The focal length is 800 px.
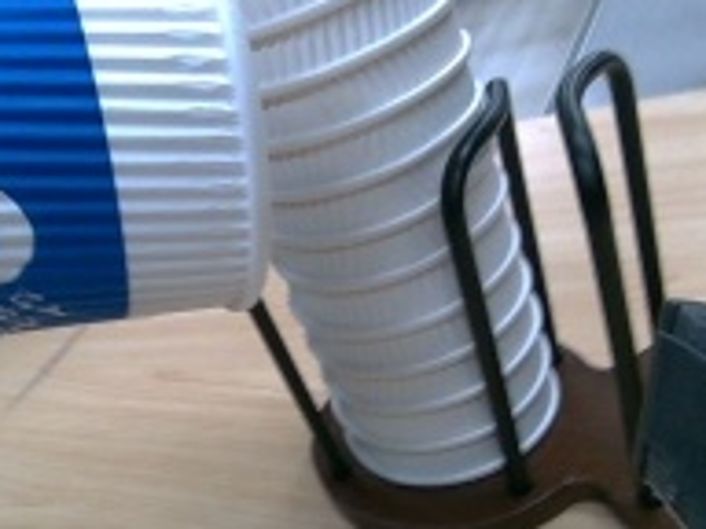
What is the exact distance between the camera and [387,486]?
28.5cm

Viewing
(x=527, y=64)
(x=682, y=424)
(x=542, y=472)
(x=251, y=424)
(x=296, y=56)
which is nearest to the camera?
(x=682, y=424)

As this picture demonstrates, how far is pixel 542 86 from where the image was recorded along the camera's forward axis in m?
2.297

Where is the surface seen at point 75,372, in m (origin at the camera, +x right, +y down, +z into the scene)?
(-0.158, 0.062, 0.437)

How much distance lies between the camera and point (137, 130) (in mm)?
114

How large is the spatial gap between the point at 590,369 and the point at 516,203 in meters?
0.070

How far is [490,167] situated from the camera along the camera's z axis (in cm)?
24.8

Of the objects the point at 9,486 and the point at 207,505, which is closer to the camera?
the point at 207,505

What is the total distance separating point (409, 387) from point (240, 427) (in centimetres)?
12.3

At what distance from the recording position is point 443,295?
24.1 cm

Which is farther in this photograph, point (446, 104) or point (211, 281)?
point (446, 104)

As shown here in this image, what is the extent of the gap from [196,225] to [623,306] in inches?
5.09

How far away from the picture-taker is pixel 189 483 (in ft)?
1.088

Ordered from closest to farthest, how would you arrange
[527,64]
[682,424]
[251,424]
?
[682,424] → [251,424] → [527,64]

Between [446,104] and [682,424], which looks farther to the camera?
[446,104]

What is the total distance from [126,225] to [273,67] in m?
0.100

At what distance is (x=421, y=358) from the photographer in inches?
9.85

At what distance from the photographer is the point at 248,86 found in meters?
0.119

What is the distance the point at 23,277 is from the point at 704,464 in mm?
93

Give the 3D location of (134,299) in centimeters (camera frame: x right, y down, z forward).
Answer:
(-3.7, 0.6, 13.1)

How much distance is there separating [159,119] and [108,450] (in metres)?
0.290

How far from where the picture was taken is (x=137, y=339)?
0.448 metres

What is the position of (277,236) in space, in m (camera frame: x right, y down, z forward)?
(-0.023, -0.008, 0.242)
